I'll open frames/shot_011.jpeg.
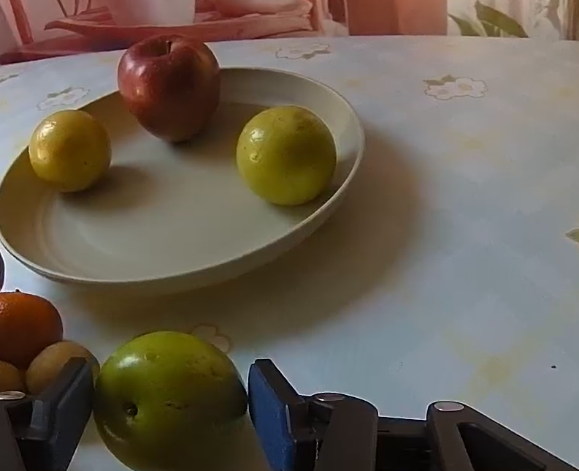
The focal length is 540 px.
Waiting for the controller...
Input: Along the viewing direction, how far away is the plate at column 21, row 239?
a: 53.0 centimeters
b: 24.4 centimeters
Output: b
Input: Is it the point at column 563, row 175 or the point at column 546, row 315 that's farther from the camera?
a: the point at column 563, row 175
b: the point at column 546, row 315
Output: a
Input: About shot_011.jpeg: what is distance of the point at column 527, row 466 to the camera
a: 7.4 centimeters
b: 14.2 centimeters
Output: a
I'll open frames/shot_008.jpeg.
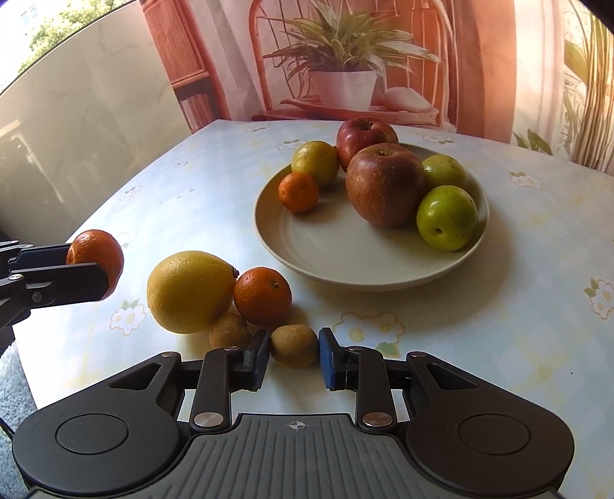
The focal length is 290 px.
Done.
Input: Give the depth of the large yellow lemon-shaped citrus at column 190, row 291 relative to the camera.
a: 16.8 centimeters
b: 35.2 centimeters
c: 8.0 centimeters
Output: a
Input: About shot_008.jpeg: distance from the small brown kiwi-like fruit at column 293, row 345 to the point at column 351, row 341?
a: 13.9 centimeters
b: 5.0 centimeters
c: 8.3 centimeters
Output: b
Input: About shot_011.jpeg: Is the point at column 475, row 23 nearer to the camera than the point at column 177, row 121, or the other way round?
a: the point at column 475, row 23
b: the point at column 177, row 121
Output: b
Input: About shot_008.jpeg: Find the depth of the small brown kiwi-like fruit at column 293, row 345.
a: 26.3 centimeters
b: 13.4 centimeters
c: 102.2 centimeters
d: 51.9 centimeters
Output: b
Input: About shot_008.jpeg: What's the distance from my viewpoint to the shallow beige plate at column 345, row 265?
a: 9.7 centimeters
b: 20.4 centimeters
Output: b
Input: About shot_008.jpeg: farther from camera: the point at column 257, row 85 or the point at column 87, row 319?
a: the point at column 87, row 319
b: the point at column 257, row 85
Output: b
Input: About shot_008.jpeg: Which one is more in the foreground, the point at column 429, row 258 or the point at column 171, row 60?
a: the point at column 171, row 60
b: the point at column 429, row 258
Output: b
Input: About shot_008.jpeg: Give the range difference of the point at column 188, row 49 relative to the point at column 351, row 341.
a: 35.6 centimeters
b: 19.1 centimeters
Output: a
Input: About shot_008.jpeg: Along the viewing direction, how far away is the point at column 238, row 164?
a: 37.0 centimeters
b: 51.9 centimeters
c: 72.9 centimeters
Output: a
